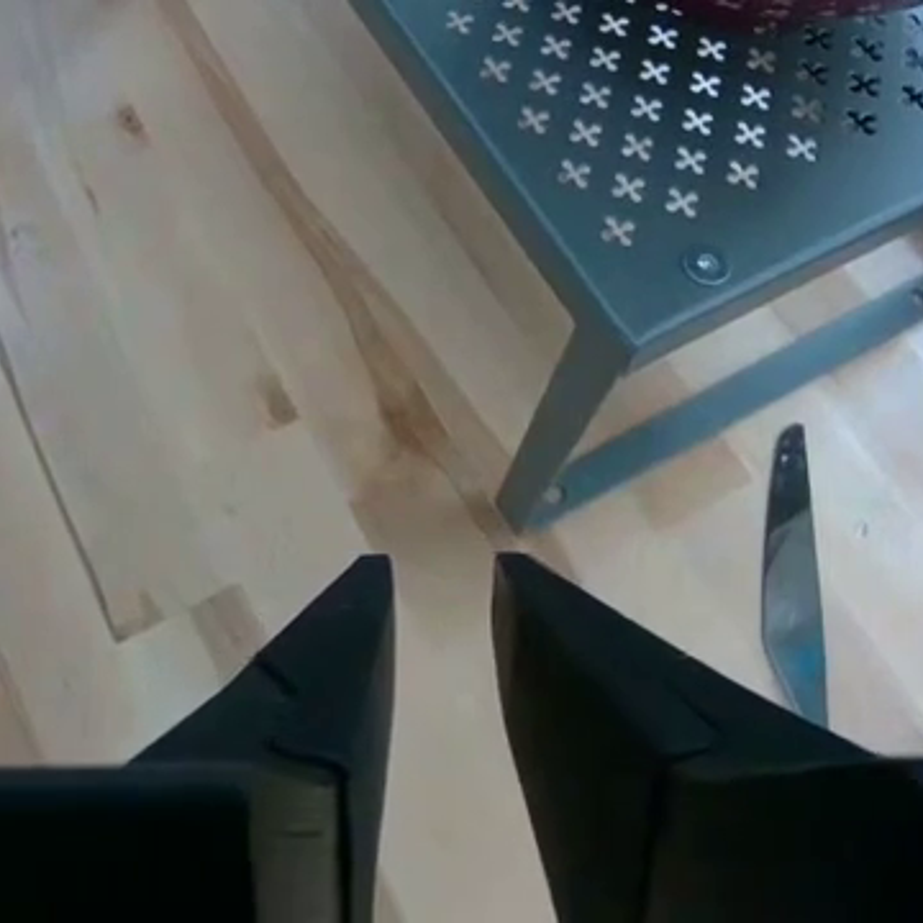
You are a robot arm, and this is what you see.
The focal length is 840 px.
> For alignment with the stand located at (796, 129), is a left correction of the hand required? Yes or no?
no
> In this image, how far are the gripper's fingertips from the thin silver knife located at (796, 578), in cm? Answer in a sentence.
From the fingertips, the distance to the thin silver knife located at (796, 578) comes to 21.6 centimetres.
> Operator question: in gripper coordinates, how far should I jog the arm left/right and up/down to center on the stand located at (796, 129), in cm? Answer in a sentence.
The in-plane displacement from the gripper axis to the stand located at (796, 129) amounts to 7.8 centimetres to the right and 5.9 centimetres up.
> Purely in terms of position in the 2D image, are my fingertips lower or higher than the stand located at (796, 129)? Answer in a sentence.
In the 2D image, the fingertips appear lower than the stand located at (796, 129).
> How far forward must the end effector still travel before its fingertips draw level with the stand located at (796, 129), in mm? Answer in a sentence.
The approach depth from the fingertips to the stand located at (796, 129) is about 96 millimetres.
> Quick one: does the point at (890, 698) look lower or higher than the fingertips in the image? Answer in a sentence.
The point at (890, 698) is lower in the image.
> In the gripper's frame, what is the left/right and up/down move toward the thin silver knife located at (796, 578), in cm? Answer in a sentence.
In the gripper's own frame, pointing the fingers straight at the thin silver knife located at (796, 578) calls for a shift of 12.9 centimetres to the right and 8.1 centimetres down.
